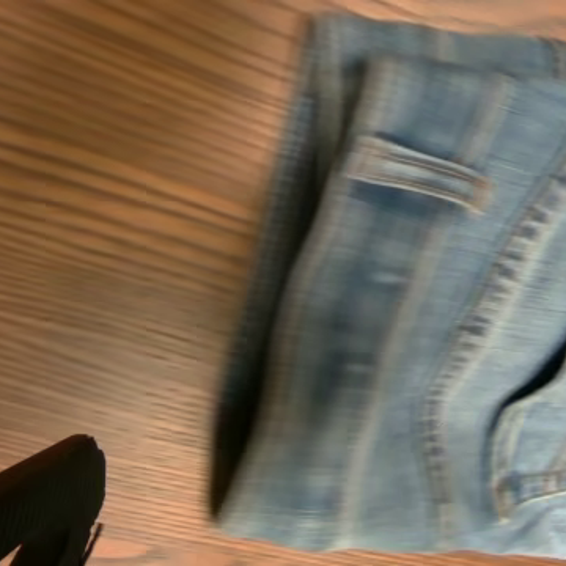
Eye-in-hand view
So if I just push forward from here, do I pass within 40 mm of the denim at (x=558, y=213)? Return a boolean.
False
